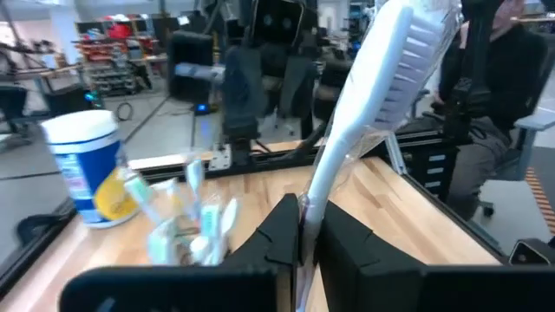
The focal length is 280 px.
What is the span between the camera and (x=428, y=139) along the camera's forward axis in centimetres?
84.8

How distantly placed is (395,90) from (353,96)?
1.1cm

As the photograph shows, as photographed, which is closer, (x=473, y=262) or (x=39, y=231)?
(x=473, y=262)

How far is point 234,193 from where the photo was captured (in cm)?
68.7

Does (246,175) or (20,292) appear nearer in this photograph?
(20,292)

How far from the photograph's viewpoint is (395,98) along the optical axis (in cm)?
7.7

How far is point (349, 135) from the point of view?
8.0cm

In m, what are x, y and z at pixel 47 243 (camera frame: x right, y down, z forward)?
(-0.461, 0.168, 0.550)

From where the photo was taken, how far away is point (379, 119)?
78mm

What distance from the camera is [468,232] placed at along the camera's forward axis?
1.637ft

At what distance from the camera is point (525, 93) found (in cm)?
137.1

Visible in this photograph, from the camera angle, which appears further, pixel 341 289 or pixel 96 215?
pixel 96 215

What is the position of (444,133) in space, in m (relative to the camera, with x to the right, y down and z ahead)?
(0.506, -0.081, 0.858)

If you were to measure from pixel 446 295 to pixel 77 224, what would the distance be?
764 millimetres

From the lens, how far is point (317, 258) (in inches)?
3.65

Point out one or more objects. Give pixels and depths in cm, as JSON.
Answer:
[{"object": "wrapped white toothbrush", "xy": [381, 78], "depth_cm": 7.4}]

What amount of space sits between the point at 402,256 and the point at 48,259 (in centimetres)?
66.4

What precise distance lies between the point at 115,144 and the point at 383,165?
0.668m
